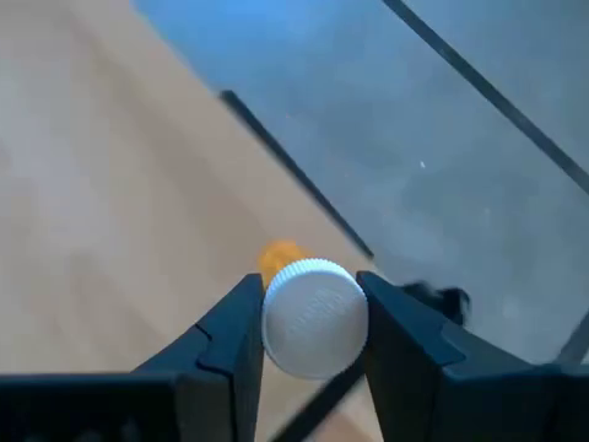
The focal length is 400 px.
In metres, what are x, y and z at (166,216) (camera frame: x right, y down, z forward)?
(-0.072, -0.002, 0.221)

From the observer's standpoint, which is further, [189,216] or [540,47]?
[540,47]

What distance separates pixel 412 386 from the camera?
0.07 m

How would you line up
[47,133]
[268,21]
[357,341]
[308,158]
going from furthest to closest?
[268,21]
[308,158]
[47,133]
[357,341]

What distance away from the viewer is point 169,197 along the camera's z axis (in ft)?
0.74

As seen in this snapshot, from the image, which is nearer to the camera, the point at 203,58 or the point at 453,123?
the point at 203,58

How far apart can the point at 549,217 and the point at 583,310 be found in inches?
13.07

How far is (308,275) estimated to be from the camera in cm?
9.2

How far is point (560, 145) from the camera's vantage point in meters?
1.59

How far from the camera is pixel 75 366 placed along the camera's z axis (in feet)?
0.62

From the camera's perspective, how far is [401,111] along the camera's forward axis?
4.833 feet

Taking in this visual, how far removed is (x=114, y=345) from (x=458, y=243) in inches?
52.28

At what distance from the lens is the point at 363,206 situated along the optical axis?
1321mm

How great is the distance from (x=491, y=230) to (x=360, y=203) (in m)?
0.48

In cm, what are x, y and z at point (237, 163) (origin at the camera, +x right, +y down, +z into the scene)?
(-3.5, -3.4, 24.0)

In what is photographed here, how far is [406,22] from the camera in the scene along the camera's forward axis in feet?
5.29

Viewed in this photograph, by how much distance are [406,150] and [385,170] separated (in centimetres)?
12.0

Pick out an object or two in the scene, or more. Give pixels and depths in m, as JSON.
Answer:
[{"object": "orange bottle", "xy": [312, 314], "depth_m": 0.092}]
